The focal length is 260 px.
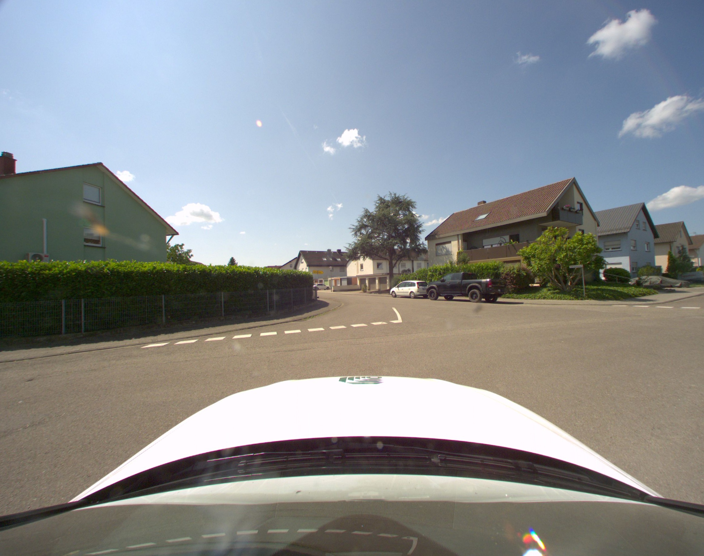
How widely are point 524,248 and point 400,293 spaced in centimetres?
1051

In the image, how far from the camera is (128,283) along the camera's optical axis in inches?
371

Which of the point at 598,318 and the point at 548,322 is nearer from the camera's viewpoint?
the point at 548,322

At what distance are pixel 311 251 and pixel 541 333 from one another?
7114 cm

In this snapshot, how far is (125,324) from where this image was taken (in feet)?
30.8

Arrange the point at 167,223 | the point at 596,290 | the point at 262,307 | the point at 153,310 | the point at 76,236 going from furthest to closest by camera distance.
the point at 167,223 → the point at 596,290 → the point at 76,236 → the point at 262,307 → the point at 153,310

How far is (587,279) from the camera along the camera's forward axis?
2138cm

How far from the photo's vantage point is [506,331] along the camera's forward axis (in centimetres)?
702

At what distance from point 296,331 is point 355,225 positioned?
95.2ft

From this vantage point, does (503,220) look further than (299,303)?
Yes

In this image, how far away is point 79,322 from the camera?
8.63 meters

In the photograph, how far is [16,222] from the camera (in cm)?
1353

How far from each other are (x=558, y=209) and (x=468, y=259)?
819 cm

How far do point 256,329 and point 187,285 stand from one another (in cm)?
403

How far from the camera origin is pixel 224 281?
1192 centimetres

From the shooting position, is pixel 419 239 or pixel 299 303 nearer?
pixel 299 303

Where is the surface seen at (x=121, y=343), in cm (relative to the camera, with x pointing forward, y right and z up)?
(781, -698, -196)

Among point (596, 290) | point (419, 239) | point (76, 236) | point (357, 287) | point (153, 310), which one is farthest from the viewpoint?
point (357, 287)

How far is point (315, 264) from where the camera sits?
69.0m

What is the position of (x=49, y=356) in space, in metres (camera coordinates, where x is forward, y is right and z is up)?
(6.57, -7.67, -1.98)

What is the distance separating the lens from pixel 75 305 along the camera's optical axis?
8.52 metres

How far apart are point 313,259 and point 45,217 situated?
57011mm

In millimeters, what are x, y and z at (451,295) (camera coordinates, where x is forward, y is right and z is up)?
(20886, 7495, -1518)
